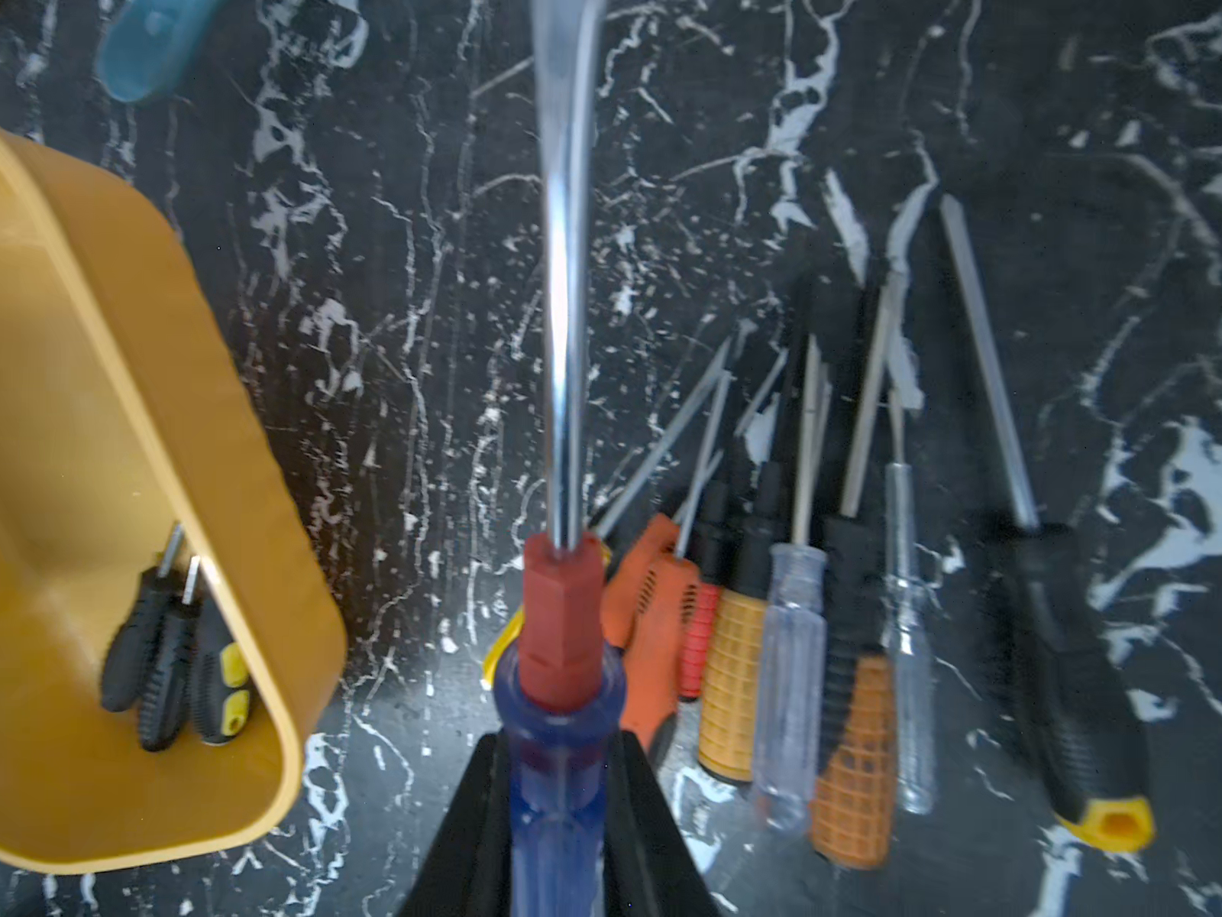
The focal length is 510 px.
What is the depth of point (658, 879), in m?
0.060
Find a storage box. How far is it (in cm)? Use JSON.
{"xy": [127, 318], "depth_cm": 14.9}
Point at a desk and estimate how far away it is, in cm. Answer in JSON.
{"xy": [405, 238], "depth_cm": 22.1}
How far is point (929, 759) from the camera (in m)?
0.172
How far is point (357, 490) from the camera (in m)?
0.236
